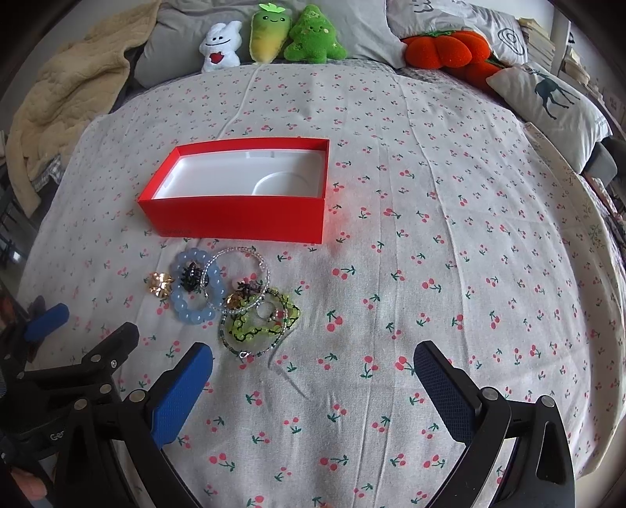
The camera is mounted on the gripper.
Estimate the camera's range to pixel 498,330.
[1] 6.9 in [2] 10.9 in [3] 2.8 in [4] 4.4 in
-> 1
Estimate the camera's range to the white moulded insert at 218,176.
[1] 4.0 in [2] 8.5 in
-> 2
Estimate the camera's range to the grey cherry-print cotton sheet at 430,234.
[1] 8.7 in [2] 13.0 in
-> 1
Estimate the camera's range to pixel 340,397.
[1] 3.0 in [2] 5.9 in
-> 2
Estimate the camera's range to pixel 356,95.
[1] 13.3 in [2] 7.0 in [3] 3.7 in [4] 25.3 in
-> 1
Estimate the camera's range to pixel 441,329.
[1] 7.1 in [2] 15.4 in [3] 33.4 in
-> 1
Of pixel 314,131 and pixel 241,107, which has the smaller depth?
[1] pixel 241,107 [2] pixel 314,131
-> 2
